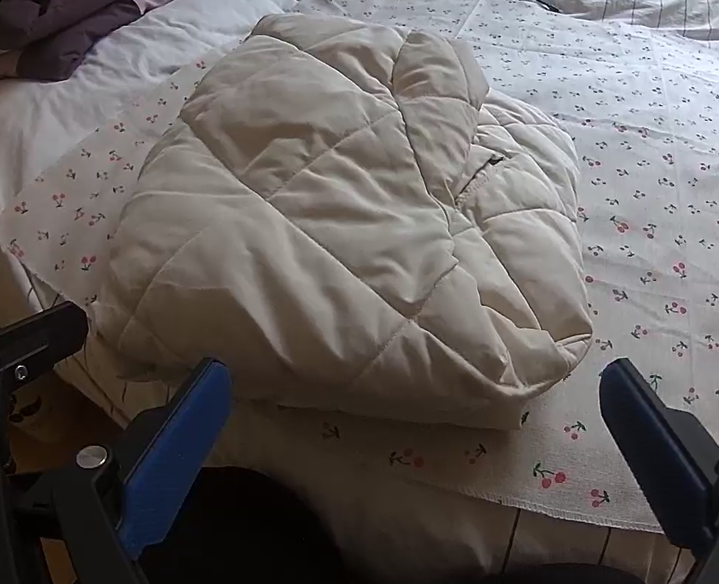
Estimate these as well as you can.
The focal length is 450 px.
Could you check if the jacket at column 354, row 226 is closer to the camera than 35 centimeters? Answer yes or no.
Yes
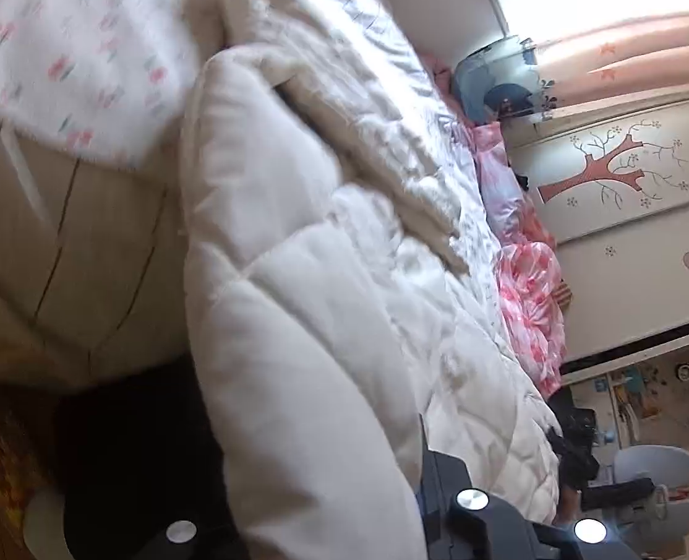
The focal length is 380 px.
Could you check if the wardrobe at column 663, row 193 is closer to the camera than 99 centimeters? Answer yes or no.
No
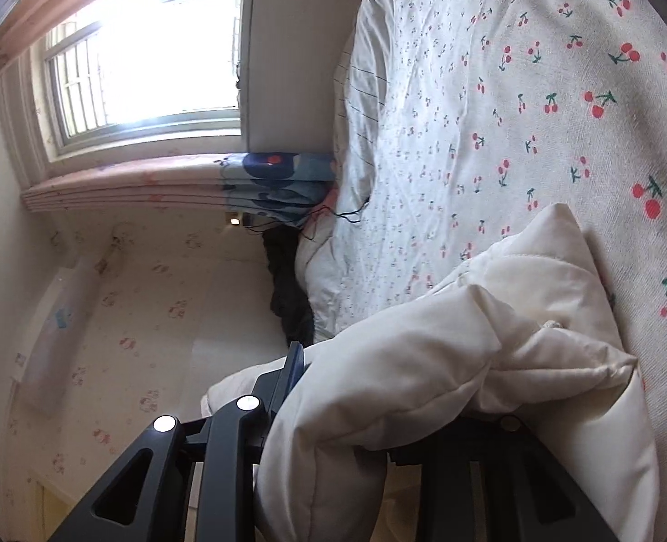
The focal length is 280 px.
Could you check if the point at column 110, row 267 is closer to the camera than 300 centimeters? Answer yes or no.
Yes
